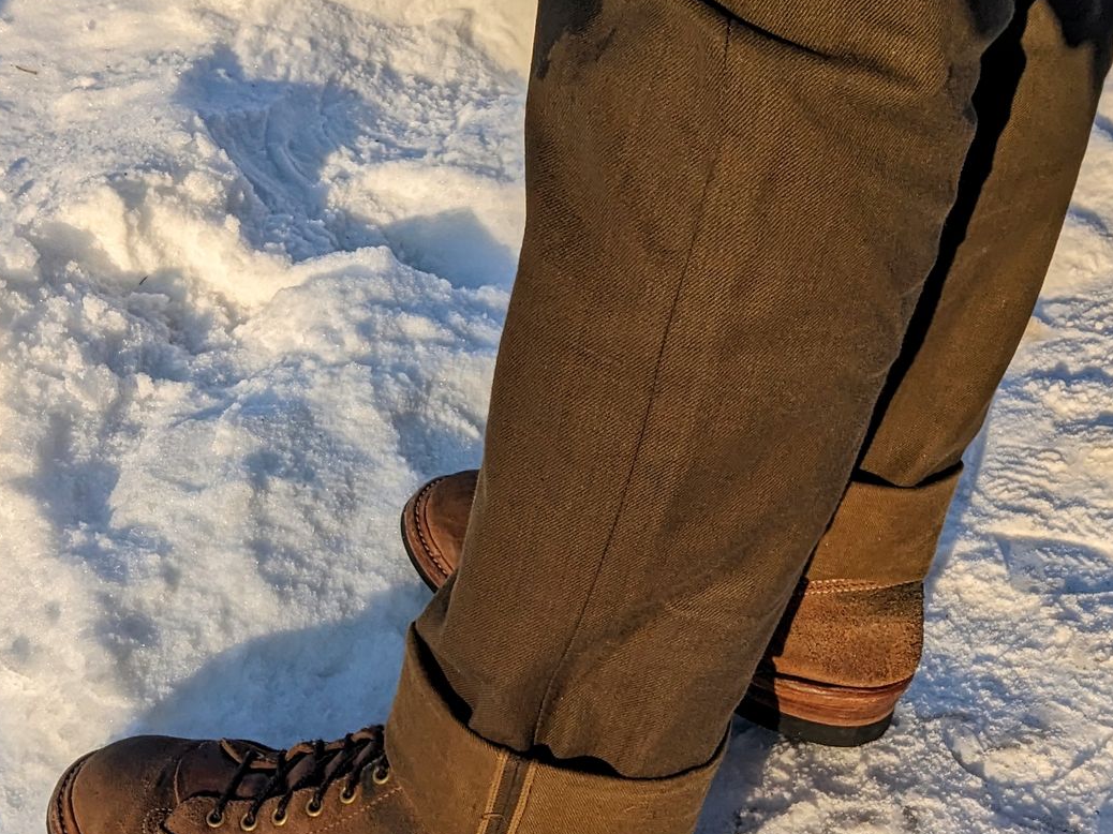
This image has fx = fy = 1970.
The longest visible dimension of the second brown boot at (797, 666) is 287 millimetres.
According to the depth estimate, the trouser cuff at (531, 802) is 834 millimetres from the camera.
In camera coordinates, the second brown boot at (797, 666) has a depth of 1057 millimetres.
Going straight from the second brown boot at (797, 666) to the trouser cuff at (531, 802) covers 268 millimetres.
